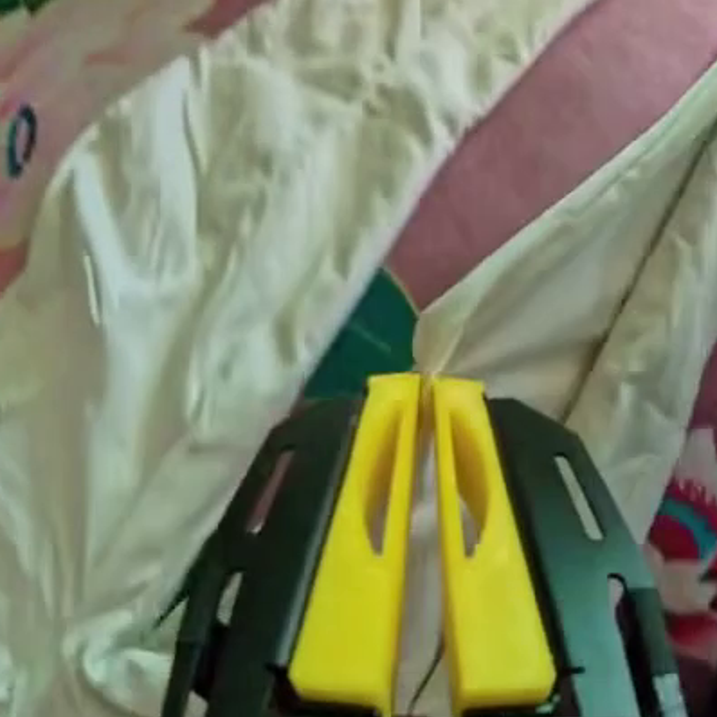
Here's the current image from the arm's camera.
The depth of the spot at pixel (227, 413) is 0.303 meters.
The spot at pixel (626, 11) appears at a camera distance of 0.390 meters.
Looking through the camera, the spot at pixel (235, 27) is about 0.424 meters away.
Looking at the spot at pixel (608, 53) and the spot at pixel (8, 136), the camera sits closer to the spot at pixel (608, 53).
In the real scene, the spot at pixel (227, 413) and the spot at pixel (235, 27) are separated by 0.368 meters, point to point.
